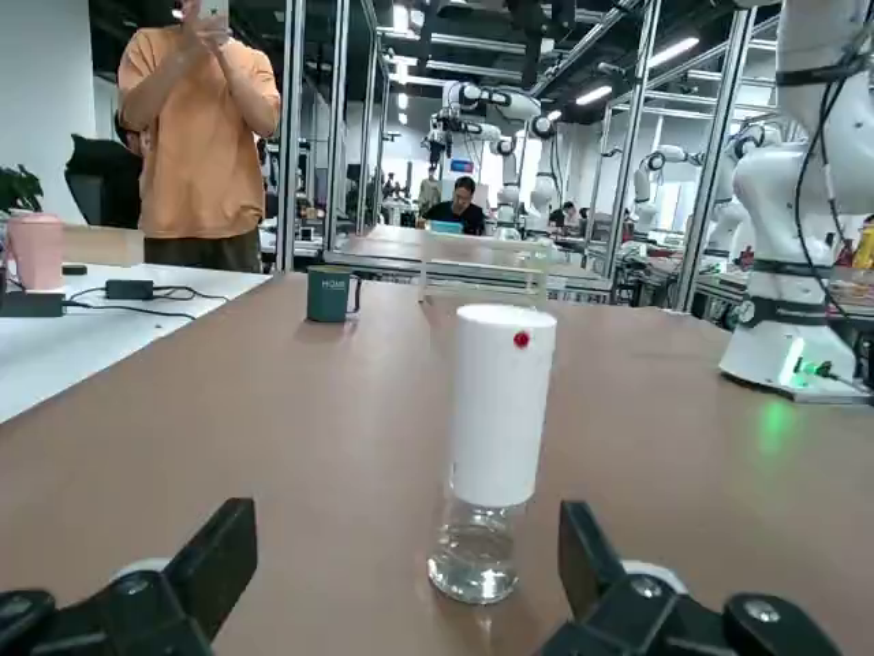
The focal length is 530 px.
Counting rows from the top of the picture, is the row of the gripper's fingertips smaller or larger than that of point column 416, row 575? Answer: Smaller.
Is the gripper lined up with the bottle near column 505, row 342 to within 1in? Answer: No.
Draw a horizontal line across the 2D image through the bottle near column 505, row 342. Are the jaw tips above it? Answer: No.
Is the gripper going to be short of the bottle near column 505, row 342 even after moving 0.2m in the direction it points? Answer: No.
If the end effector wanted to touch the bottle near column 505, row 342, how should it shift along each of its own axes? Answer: Right 1.7in; up 1.2in; forward 5.5in.
